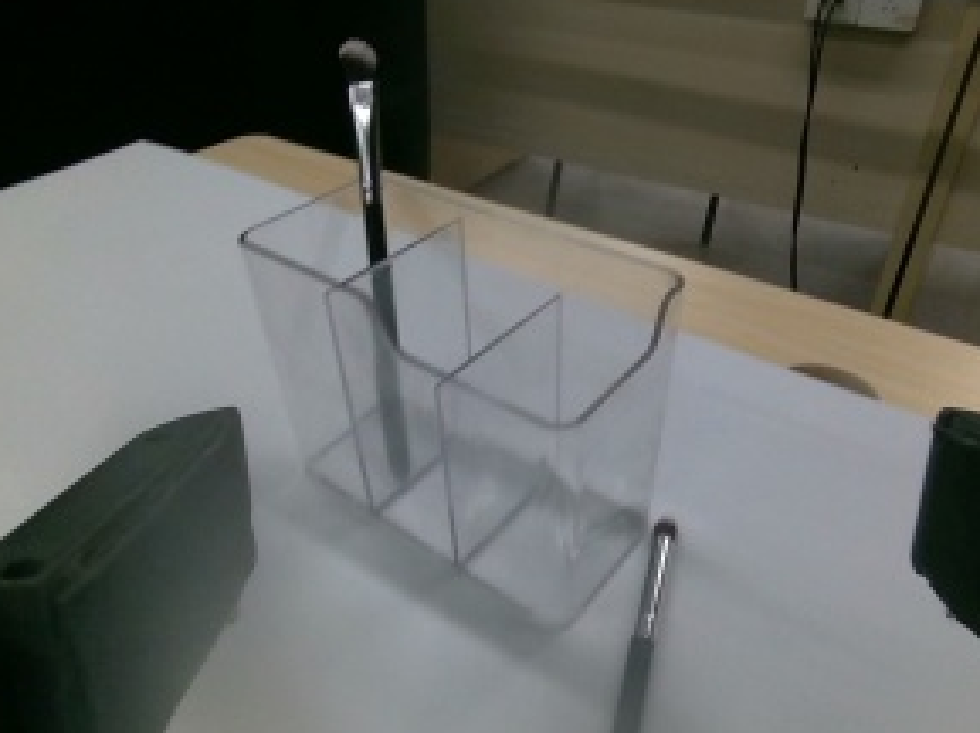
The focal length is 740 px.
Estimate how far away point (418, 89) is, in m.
1.323
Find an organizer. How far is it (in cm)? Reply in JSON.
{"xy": [476, 364], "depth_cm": 21.1}
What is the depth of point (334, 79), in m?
1.151
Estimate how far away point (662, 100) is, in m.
1.422
